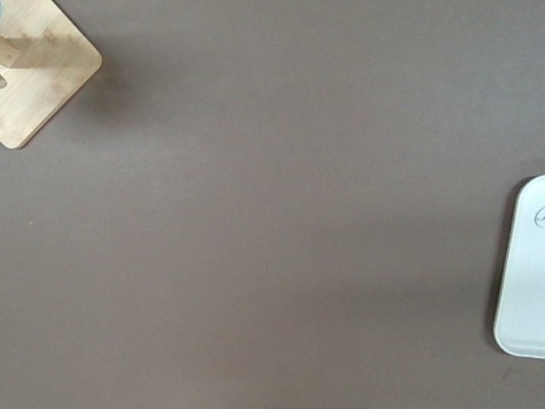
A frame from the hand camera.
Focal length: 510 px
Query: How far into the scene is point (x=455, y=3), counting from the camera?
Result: From the lens, point (x=455, y=3) is about 24.0 inches away.
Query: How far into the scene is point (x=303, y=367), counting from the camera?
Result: From the lens, point (x=303, y=367) is about 24.9 inches away.
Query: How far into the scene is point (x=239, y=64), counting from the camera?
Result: From the lens, point (x=239, y=64) is about 23.8 inches away.
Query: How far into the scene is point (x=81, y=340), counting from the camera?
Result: From the lens, point (x=81, y=340) is about 24.3 inches away.
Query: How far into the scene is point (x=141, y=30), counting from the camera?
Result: From the lens, point (x=141, y=30) is about 23.5 inches away.
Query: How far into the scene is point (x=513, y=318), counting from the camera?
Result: From the lens, point (x=513, y=318) is about 24.9 inches away.
